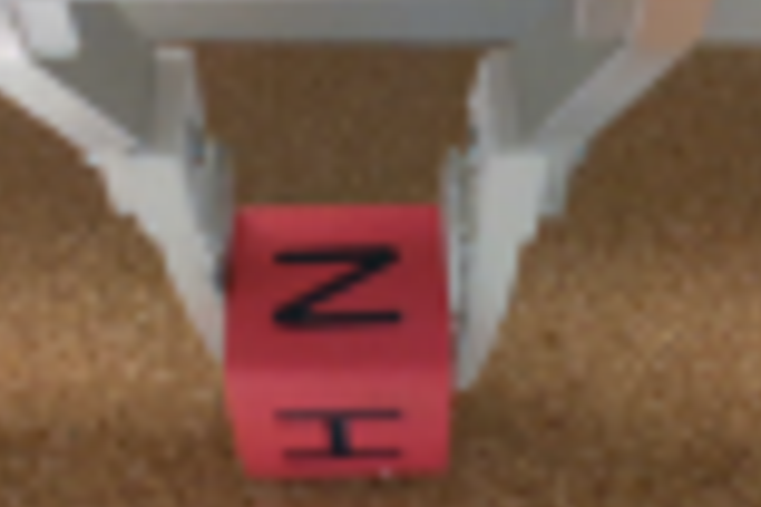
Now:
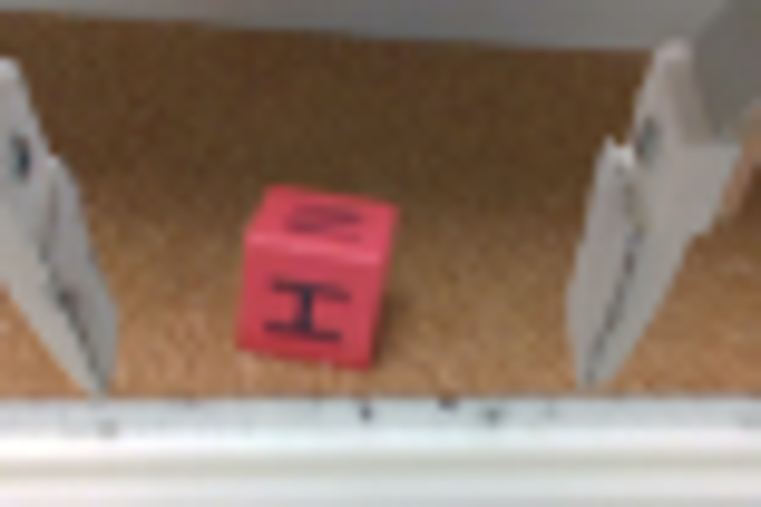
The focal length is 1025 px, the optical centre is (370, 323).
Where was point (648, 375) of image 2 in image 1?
out of view
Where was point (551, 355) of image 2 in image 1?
[718, 460]
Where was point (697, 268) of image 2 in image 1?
out of view
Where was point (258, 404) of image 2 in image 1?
out of view
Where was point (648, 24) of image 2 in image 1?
out of view
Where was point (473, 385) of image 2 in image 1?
out of view
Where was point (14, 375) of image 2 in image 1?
out of view
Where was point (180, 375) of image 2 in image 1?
out of view
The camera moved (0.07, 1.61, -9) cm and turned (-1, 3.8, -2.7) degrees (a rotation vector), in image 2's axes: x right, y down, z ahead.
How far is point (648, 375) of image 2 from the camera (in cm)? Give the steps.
In image 1: out of view, so can't triangulate
Estimated depth ≈ 28.4 cm
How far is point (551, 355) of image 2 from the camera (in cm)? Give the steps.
In image 1: (718, 460)
Lens distortion: small
With the camera's turn undone = (718, 460) rotated by (1, -3.8, 2.7) degrees = (637, 454)
Disparity in y = 454 − 355 = 99 px
Pixels from centre = 454 − 323 = 131 px
Depth = (focal length × move down − pixels from centre × move ahead) / disparity = (1025 × 1.61 − 131 × (-9)) / 99 = (1650.25 − (-1179)) / 99 = 2829.25 / 99 = 28.6 cm
